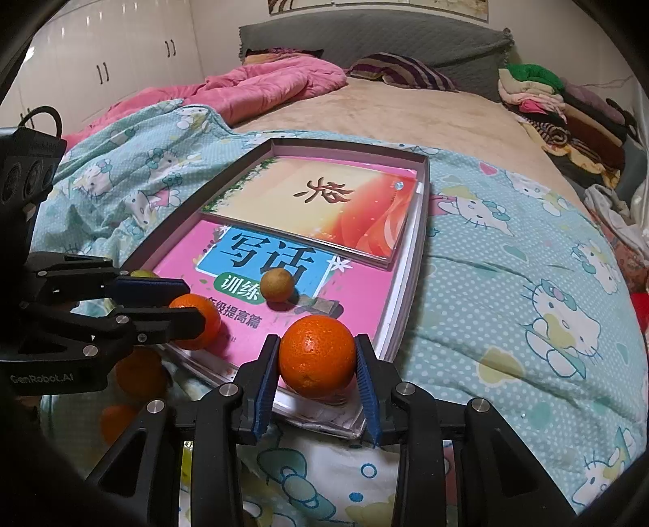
How distant is the larger orange at (317, 357) from the cartoon-cat quilt at (506, 264)?
A. 100 mm
B. 29 mm
C. 188 mm
D. 54 mm
Answer:
C
What's the depth of the cartoon-cat quilt at (506, 264) in this frame?
A. 176 mm
B. 42 mm
C. 86 mm
Answer:
A
Determine whether the surface at (491, 273) is positioned farther from the camera than the surface at (239, 382).
A. No
B. Yes
Answer:
B
Does the surface at (503, 227) appear closer to the camera than the pink duvet at (264, 89) in this picture?
A. No
B. Yes
Answer:
B
Now determine: the surface at (262, 388) or the surface at (385, 187), which is farther from the camera?
A. the surface at (385, 187)
B. the surface at (262, 388)
Answer:
A
Which one's nearer, the surface at (380, 399) or the larger orange at (317, 357)?
A. the surface at (380, 399)
B. the larger orange at (317, 357)
Answer:
A
